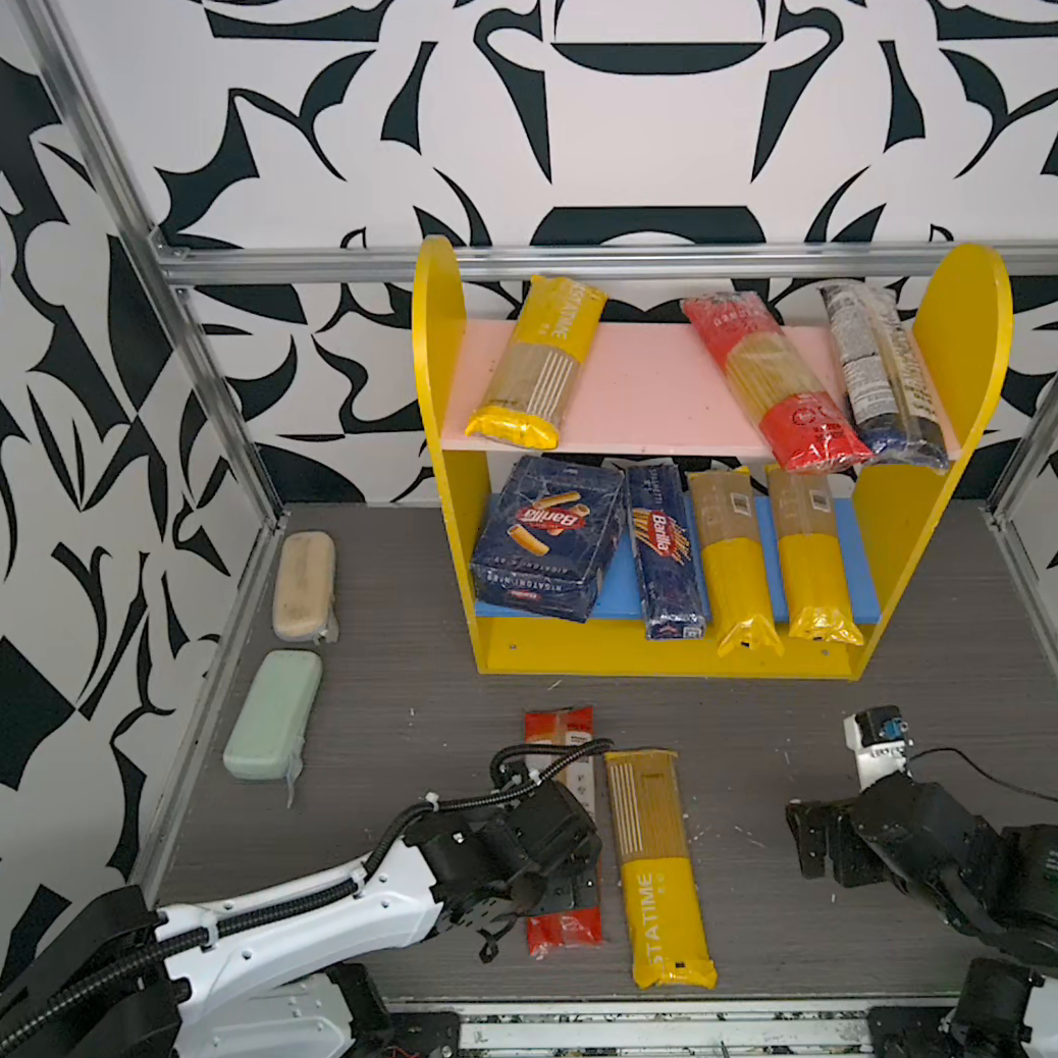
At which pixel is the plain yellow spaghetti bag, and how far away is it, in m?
(736, 554), 0.949 m
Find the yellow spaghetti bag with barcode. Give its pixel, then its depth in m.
(815, 560), 0.939 m
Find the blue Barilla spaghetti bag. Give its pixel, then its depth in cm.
(672, 575), 91.0 cm
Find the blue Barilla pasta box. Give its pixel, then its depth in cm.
(543, 536), 91.7 cm
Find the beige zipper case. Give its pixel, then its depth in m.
(307, 595), 1.073 m
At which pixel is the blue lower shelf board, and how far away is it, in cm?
(860, 522), 99.8 cm
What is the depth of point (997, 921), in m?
0.509
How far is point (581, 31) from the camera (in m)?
0.781
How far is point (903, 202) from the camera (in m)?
0.917
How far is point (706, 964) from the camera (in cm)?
79.6
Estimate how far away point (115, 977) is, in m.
0.409
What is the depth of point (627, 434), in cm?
72.4
